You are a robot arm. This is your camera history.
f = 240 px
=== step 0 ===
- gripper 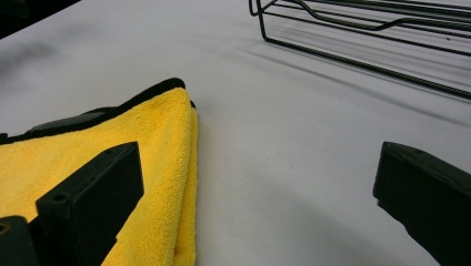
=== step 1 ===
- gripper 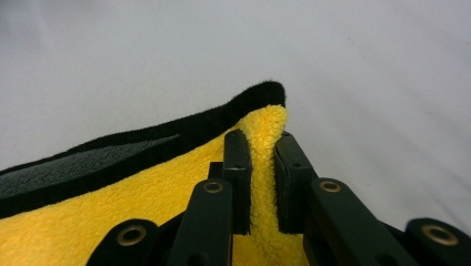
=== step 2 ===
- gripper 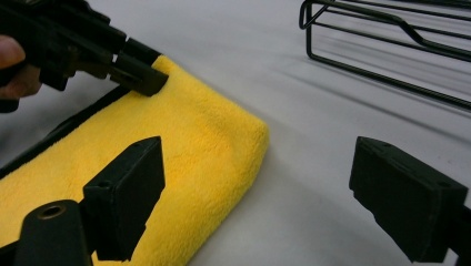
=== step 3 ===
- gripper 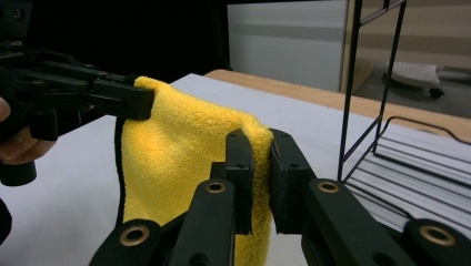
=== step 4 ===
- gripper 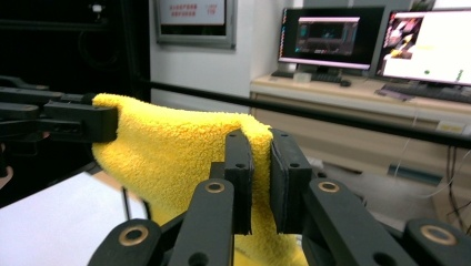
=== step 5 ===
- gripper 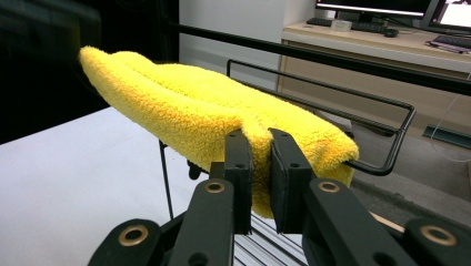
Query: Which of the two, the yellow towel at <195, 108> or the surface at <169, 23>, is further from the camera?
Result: The farther one is the surface at <169, 23>.
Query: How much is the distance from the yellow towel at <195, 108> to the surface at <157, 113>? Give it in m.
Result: Estimated: 0.020 m.
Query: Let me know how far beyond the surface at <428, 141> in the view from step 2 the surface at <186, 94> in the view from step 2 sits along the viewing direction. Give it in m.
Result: 0.036 m more distance.
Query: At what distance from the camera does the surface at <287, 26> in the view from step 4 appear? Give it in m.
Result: The surface at <287, 26> in the view from step 4 sits about 1.661 m away.
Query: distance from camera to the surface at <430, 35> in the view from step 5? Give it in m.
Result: Roughly 1.282 m.
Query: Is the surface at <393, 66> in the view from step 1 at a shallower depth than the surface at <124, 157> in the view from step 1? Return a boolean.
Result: false
